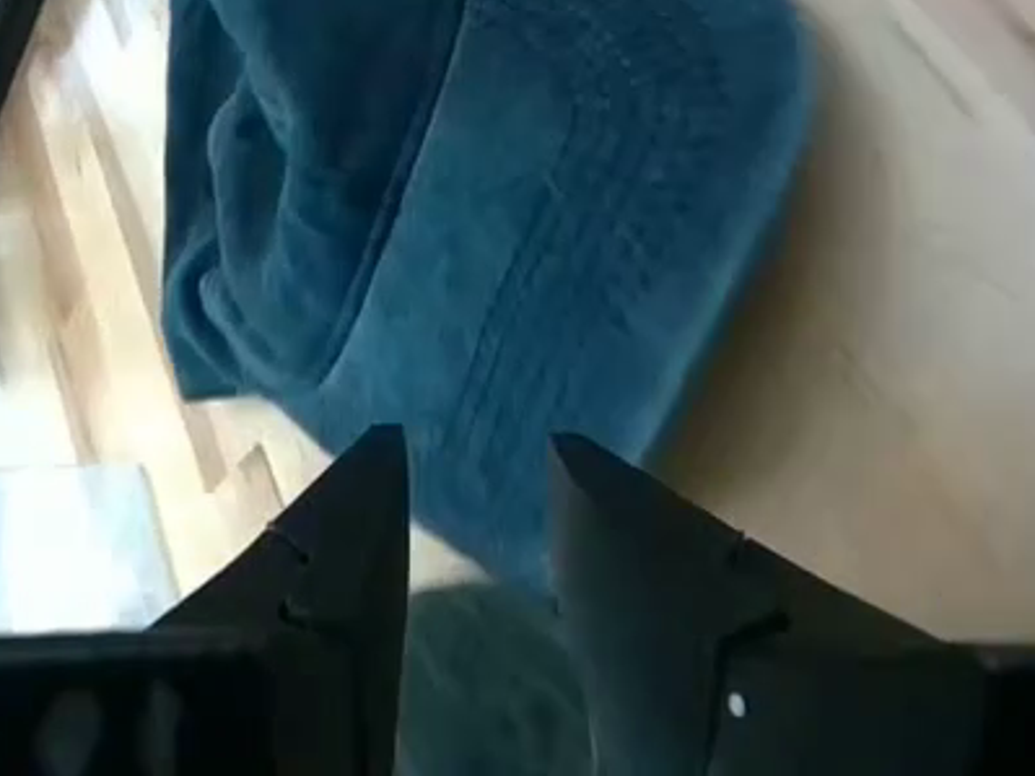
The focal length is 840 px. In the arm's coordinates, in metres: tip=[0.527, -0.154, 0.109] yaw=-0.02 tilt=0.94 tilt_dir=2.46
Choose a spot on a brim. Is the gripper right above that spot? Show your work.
Brim: at (623, 102)
Spot straight below the gripper: (764, 464)
Error right in the image ~ -0.002 m
Error up in the image ~ 0.064 m
Image right, in the arm's axes = (cos(yaw), sin(yaw)) = (cos(-0.02), sin(-0.02)) = (1.000, -0.020)
Image up, in the arm's axes = (-sin(yaw), cos(yaw)) = (0.020, 1.000)
Move = error right * image right + error up * image up = -0.002 * (1.000, -0.020) + 0.064 * (0.020, 1.000) = (-0.001, 0.064) m
Target = tip + move = (0.527, -0.154) + (-0.001, 0.064) = (0.526, -0.090) m
Length of the move = sqrt((-0.001)**2 + 0.064**2) = 0.064 m
Lined up (within 0.02 m)? 0.064 >= 0.02, so no
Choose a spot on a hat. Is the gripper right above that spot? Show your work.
Hat: at (486, 118)
Spot straight below the gripper: (764, 464)
Error right in the image ~ -0.030 m
Error up in the image ~ 0.068 m
Image right, in the arm's axes = (cos(yaw), sin(yaw)) = (cos(-0.02), sin(-0.02)) = (1.000, -0.020)
Image up, in the arm's axes = (-sin(yaw), cos(yaw)) = (0.020, 1.000)
Move = error right * image right + error up * image up = -0.030 * (1.000, -0.020) + 0.068 * (0.020, 1.000) = (-0.029, 0.069) m
Target = tip + move = (0.527, -0.154) + (-0.029, 0.069) = (0.498, -0.085) m
Length of the move = sqrt((-0.029)**2 + 0.069**2) = 0.075 m
Lined up (within 0.02 m)? 0.075 >= 0.02, so no
